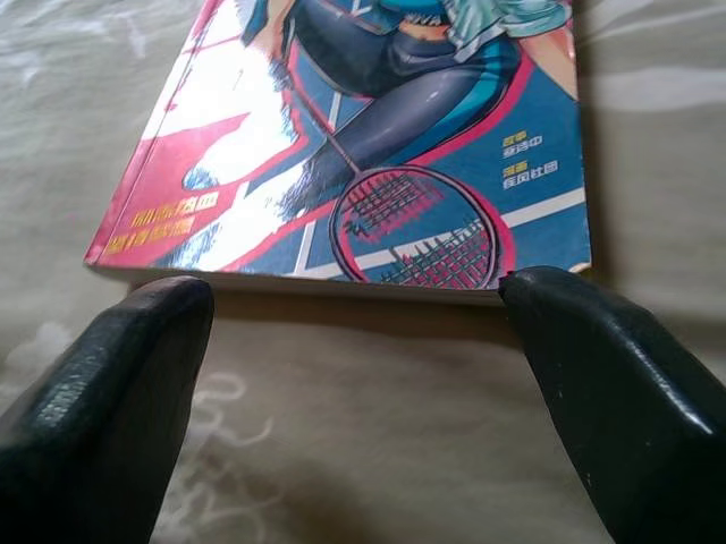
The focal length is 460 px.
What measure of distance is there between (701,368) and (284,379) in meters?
0.091

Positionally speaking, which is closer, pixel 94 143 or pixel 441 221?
pixel 441 221

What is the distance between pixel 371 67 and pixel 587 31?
0.237ft

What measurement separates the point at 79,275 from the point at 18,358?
0.032 m

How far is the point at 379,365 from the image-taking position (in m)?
0.116

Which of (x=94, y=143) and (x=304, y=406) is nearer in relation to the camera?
(x=304, y=406)

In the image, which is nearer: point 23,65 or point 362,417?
point 362,417

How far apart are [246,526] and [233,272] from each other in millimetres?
66

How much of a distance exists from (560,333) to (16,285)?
178mm

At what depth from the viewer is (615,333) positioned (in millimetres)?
66

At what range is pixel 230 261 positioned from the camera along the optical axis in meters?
0.127

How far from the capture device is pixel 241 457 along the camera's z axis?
11.8 cm

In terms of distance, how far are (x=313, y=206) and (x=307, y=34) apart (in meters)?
0.075

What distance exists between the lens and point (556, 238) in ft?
0.359

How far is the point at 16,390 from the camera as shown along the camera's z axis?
0.468 ft

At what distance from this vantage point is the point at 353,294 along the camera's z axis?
0.404ft

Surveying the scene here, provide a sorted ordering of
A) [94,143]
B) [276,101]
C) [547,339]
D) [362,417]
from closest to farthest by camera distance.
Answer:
[547,339] → [362,417] → [276,101] → [94,143]

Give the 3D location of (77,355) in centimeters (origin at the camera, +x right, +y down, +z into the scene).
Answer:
(-3.9, 1.2, 6.2)

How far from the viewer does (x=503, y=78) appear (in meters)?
0.131

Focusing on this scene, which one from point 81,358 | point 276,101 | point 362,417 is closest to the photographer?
point 81,358

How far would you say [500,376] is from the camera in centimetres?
10.7

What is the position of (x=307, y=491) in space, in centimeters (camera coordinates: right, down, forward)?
(-1.3, 5.5, 11.2)

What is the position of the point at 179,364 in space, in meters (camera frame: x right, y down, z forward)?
(-0.031, 0.017, 0.079)
